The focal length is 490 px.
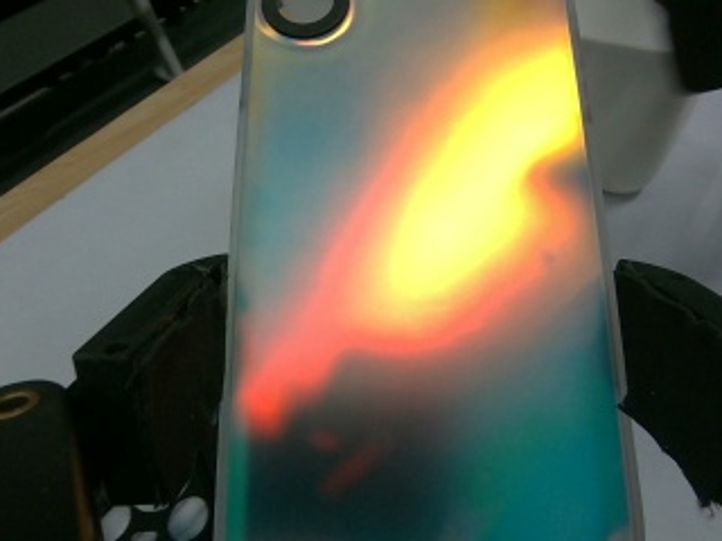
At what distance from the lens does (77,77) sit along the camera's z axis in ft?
6.475

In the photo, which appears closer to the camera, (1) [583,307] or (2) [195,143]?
(1) [583,307]

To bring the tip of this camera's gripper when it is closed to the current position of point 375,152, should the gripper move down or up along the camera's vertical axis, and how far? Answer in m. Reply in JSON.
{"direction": "up", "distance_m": 0.028}

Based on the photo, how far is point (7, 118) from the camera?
1863mm

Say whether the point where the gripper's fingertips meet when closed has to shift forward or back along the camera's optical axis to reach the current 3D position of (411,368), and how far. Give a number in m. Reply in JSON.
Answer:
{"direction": "back", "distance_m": 0.034}

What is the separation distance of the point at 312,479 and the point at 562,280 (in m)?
0.051

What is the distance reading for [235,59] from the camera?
1.658 feet

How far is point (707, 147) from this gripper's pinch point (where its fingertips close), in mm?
284

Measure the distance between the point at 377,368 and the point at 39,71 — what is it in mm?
1829

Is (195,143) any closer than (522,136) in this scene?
No

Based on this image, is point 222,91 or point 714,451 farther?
point 222,91

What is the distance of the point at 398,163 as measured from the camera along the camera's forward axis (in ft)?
0.278

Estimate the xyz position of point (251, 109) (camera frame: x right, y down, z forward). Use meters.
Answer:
(-0.019, -0.029, 0.088)

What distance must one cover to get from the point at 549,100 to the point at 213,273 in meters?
0.067

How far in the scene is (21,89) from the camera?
1509 millimetres

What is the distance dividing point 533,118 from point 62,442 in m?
0.085

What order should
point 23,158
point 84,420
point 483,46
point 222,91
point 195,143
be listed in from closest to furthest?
1. point 84,420
2. point 483,46
3. point 195,143
4. point 222,91
5. point 23,158

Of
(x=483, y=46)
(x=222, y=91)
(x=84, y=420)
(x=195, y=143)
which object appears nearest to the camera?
(x=84, y=420)

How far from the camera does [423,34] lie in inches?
3.56

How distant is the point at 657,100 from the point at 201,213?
0.280 metres

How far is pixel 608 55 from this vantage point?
0.222m

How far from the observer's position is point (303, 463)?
0.250ft

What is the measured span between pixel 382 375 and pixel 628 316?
4.1cm

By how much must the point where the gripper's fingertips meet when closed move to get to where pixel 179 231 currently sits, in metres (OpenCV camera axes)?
(-0.136, -0.034, 0.223)

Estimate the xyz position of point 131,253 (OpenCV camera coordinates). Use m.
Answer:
(-0.153, -0.011, 0.331)

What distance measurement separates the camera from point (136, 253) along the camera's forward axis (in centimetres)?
33.0

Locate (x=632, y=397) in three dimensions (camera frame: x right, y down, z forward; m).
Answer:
(0.045, 0.021, 0.080)
